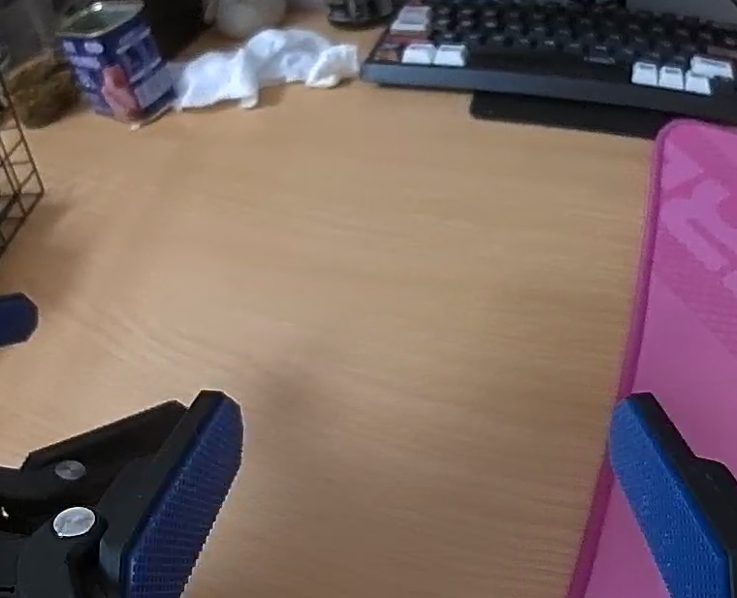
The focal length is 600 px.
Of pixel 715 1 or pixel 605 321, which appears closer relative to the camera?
pixel 605 321

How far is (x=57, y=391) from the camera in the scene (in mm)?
281

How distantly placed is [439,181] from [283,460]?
0.600ft

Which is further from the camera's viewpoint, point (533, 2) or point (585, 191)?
point (533, 2)

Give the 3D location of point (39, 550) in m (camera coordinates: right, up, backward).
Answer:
(-0.047, -0.037, -0.071)

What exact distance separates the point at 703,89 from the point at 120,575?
0.398 metres

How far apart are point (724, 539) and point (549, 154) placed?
30.5 centimetres

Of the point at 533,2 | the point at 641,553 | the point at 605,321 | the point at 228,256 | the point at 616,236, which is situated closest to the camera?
the point at 641,553

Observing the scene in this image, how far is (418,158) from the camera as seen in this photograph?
0.357m

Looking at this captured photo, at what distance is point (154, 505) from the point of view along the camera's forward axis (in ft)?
0.273

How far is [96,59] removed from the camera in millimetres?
405

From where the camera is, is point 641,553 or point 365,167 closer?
point 641,553

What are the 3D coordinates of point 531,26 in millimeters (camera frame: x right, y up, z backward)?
(118, 199, -395)

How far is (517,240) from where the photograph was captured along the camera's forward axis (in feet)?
0.979

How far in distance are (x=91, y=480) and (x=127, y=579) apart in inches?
2.15

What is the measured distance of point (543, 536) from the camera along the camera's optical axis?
201mm

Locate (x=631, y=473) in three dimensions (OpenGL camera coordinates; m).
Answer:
(0.049, -0.034, -0.103)

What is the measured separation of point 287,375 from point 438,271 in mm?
90

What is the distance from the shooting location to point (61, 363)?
29.4 cm

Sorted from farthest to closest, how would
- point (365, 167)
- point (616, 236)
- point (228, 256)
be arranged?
1. point (365, 167)
2. point (228, 256)
3. point (616, 236)

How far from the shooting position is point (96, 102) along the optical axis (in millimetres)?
458

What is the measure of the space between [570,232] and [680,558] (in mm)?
239

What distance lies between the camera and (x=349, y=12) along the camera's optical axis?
48.1cm
